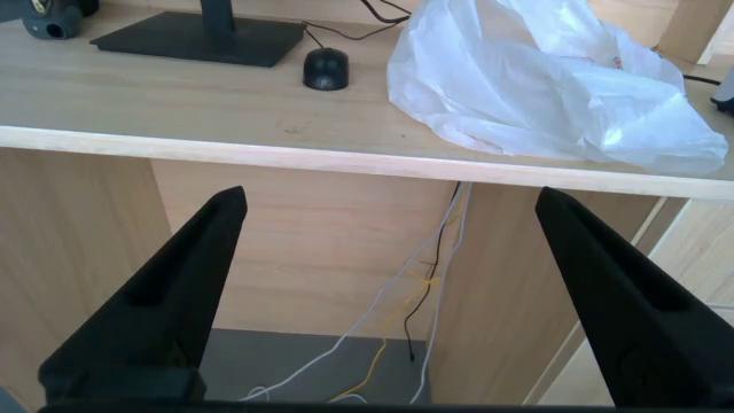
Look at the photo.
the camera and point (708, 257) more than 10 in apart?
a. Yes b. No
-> a. Yes
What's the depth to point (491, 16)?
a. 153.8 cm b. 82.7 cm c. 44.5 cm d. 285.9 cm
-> c. 44.5 cm
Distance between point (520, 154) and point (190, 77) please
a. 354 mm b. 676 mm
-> a. 354 mm
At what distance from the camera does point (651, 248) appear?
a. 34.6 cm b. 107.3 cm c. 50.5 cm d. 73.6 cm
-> a. 34.6 cm
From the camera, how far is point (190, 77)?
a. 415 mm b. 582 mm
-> a. 415 mm
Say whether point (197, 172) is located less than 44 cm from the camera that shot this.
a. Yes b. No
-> b. No
